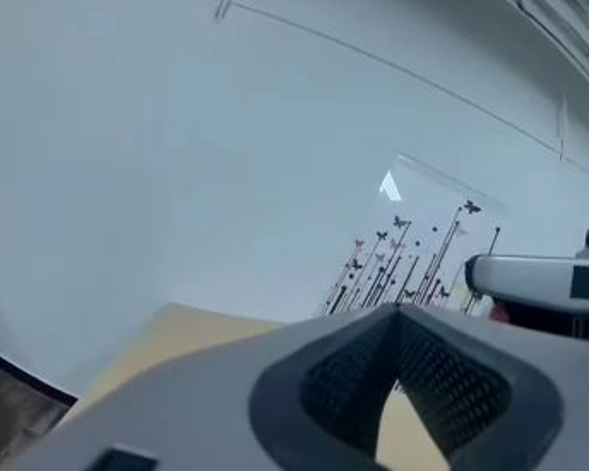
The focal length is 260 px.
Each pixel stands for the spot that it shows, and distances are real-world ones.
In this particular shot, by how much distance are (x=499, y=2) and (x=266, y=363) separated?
2.430 metres

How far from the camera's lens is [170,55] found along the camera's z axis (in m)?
0.968

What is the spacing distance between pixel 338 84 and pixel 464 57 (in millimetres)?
860

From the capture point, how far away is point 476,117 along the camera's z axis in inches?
42.81

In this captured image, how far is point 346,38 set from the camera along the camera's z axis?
0.997m

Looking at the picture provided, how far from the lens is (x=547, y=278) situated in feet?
0.326

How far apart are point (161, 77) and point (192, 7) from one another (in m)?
0.364

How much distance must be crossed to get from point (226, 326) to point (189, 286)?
225mm

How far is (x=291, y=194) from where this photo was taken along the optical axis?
1.078 metres

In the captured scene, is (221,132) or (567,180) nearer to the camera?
(221,132)

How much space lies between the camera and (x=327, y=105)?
1037 millimetres

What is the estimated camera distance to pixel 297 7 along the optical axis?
3.167ft

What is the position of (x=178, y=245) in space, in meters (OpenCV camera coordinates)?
(-0.456, 0.050, 1.076)

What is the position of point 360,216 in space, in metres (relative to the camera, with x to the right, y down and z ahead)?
(0.281, -0.077, 1.110)

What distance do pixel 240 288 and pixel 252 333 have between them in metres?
0.192

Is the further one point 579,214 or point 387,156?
point 579,214

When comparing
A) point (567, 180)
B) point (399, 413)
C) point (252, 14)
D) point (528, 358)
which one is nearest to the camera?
point (528, 358)

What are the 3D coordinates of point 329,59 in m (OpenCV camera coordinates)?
(0.112, -0.795, 1.008)

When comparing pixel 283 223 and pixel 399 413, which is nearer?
pixel 399 413

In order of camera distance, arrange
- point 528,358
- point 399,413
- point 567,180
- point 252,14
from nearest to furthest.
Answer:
1. point 528,358
2. point 399,413
3. point 252,14
4. point 567,180

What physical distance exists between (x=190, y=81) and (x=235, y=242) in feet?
2.234

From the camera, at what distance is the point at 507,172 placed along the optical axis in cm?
114.3

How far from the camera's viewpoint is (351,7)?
3.201 feet
